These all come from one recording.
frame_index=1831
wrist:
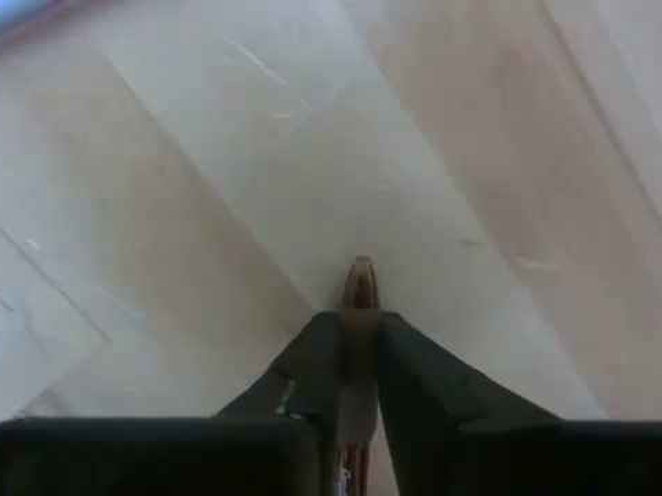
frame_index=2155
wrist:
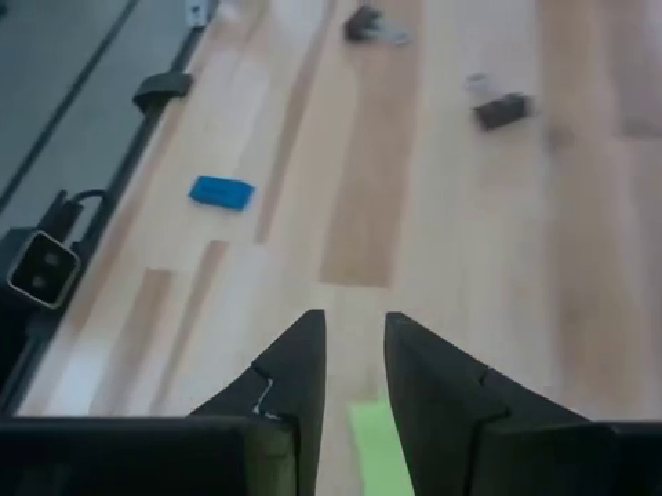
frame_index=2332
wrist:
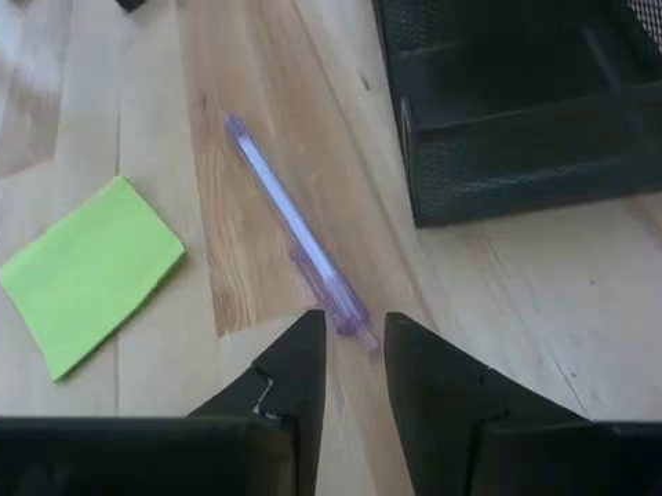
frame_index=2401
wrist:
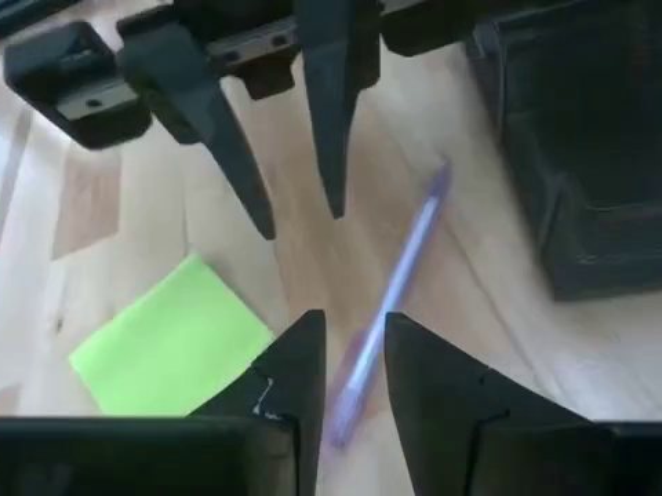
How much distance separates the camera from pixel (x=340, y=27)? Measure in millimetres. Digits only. 155
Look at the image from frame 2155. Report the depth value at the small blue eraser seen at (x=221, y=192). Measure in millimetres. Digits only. 334
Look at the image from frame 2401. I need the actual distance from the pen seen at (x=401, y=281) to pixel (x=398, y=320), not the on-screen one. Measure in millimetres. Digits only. 88
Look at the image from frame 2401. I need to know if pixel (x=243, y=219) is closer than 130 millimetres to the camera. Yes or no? no
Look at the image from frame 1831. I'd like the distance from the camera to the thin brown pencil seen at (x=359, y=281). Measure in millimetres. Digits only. 94
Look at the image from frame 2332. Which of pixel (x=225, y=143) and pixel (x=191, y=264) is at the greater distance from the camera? pixel (x=225, y=143)
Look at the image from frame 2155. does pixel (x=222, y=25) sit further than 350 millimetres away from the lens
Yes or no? yes
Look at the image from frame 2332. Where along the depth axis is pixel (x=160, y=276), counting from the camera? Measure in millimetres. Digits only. 189
